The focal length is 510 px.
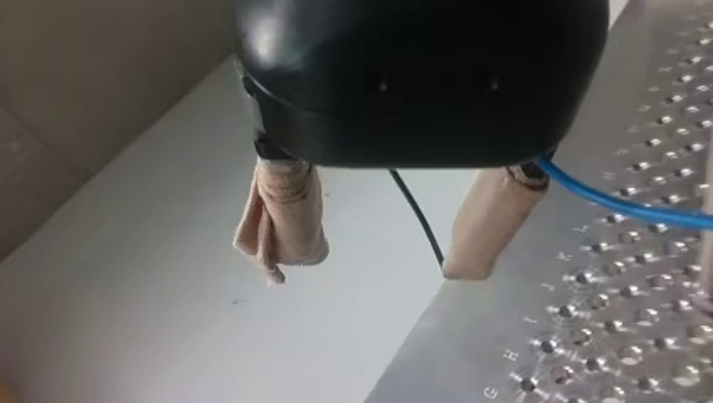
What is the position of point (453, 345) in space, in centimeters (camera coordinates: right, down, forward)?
(4.3, 6.1, 24.3)

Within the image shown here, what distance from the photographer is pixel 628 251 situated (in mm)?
244

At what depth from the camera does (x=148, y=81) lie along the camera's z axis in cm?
226.0

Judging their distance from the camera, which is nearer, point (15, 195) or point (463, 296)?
point (463, 296)

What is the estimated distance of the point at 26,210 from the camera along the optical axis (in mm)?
1993

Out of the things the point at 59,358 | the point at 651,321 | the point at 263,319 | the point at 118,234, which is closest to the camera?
the point at 651,321

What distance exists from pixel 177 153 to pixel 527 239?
6.362 feet

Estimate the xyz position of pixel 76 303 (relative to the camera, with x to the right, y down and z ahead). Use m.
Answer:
(-0.871, 0.262, 1.564)

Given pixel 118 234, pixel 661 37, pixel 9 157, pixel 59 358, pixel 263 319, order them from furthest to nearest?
1. pixel 9 157
2. pixel 118 234
3. pixel 59 358
4. pixel 263 319
5. pixel 661 37

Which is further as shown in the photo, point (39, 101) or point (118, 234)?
point (39, 101)

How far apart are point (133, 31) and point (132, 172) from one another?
62.0 centimetres

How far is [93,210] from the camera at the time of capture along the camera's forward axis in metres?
1.94

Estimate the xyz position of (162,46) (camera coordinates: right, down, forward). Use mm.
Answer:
(-886, -760, 2272)

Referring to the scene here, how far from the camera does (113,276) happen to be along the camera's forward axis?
62.79 inches

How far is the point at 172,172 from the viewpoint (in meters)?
1.92

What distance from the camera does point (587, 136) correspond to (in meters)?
0.31

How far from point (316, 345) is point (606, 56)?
0.93 meters

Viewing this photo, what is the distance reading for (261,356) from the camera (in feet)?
3.87

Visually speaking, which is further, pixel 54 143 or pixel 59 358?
pixel 54 143

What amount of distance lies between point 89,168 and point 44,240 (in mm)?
375

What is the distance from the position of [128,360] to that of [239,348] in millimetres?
327

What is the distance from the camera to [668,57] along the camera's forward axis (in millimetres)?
329

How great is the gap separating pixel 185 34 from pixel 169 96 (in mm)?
294
